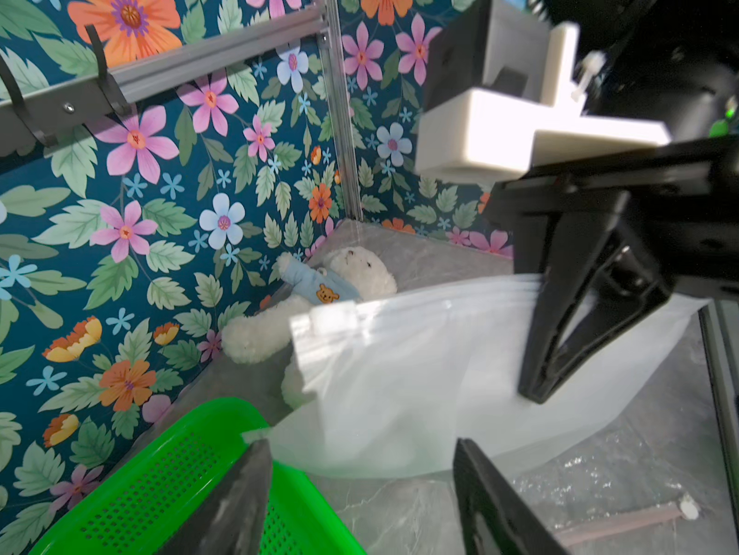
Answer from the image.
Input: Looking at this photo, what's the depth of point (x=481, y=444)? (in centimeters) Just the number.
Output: 14.6
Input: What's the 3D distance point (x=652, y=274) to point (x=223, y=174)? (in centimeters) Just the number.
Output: 55.1
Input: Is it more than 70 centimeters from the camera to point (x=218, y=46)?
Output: Nope
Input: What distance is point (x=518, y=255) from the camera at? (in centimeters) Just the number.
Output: 14.9
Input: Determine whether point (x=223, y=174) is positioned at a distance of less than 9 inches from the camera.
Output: Nope
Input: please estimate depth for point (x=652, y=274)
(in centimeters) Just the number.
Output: 13.1
